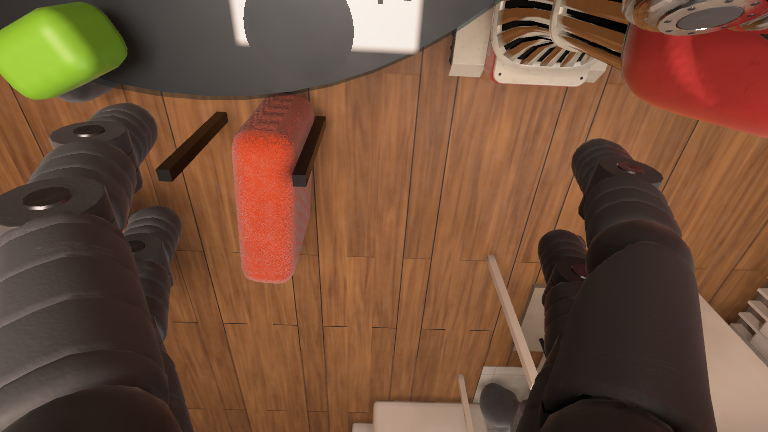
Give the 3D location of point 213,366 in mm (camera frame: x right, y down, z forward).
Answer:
(-980, 865, 2251)

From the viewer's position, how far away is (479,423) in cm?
232.8

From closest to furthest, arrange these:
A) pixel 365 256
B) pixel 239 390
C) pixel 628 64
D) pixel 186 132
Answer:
pixel 628 64 → pixel 186 132 → pixel 365 256 → pixel 239 390

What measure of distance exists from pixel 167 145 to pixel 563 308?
1.664m

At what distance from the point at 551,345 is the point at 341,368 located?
91.93 inches

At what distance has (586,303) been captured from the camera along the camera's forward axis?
6.5 cm

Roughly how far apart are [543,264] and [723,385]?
1.914 meters

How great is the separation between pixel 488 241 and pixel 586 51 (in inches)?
45.20

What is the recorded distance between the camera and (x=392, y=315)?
2.019 m

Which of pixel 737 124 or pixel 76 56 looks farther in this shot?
pixel 76 56

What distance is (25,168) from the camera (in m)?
1.547

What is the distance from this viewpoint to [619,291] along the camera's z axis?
63mm

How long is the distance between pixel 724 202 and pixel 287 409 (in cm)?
256.5

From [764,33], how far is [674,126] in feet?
4.697

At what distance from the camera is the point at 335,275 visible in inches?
73.44

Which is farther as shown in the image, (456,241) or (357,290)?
(357,290)

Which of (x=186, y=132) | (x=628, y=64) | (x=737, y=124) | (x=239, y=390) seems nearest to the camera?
(x=737, y=124)

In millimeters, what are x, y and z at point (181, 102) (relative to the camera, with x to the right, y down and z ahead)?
(-725, -407, 1403)

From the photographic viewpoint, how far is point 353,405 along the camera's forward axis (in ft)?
8.122

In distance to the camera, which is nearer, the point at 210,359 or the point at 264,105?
the point at 264,105

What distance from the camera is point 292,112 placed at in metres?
1.203

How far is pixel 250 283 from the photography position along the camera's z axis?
6.209ft

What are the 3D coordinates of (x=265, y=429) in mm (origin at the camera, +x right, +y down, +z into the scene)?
(-796, 1434, 2632)
